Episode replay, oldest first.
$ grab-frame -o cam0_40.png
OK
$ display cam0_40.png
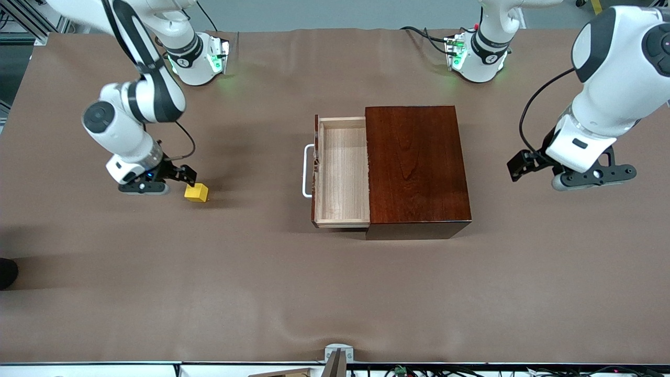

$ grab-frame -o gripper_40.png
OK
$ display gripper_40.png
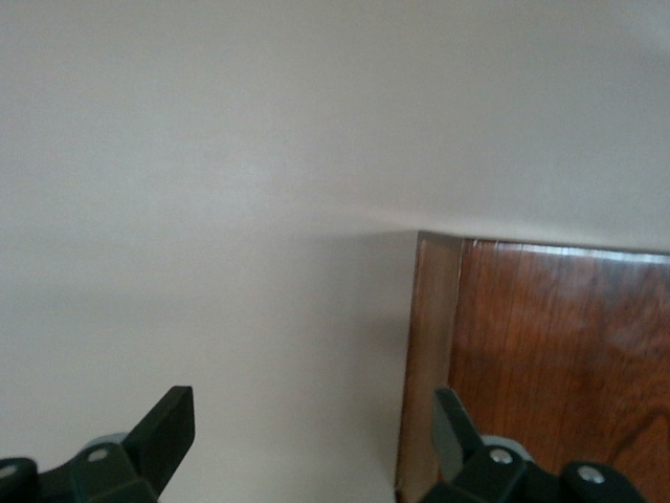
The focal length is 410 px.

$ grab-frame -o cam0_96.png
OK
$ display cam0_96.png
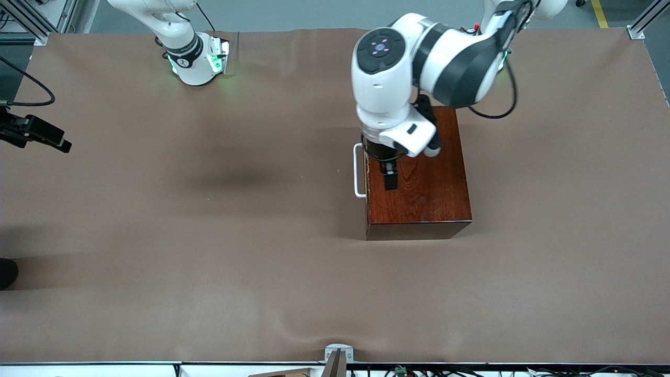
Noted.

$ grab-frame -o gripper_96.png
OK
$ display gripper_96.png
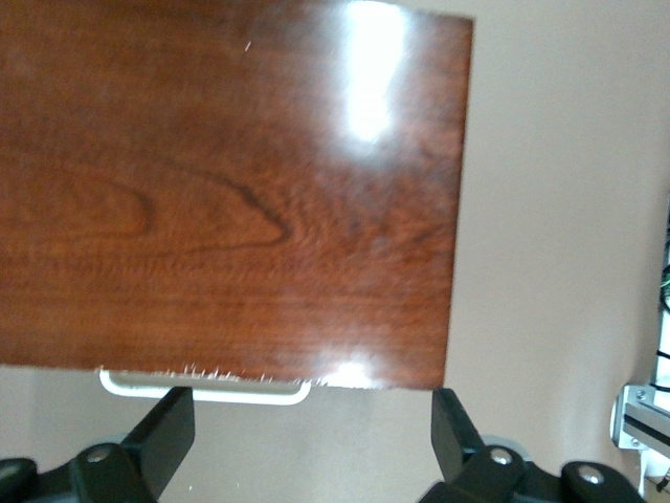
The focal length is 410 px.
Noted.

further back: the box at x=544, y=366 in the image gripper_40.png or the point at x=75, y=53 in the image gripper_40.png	point at x=75, y=53 in the image gripper_40.png
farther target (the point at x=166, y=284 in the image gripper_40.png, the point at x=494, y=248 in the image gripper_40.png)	point at x=166, y=284 in the image gripper_40.png
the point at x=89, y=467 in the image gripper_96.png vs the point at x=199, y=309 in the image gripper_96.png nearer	point at x=89, y=467 in the image gripper_96.png
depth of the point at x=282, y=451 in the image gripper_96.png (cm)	48
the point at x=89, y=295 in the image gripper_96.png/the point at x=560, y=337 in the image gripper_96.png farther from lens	point at x=560, y=337 in the image gripper_96.png
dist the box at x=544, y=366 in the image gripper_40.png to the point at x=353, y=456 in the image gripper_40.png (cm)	33
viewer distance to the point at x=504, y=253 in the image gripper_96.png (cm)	50
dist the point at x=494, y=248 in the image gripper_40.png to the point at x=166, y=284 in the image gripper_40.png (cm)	41
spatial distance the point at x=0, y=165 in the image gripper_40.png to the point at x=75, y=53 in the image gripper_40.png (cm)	18
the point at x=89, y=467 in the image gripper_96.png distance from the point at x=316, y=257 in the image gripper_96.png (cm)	18
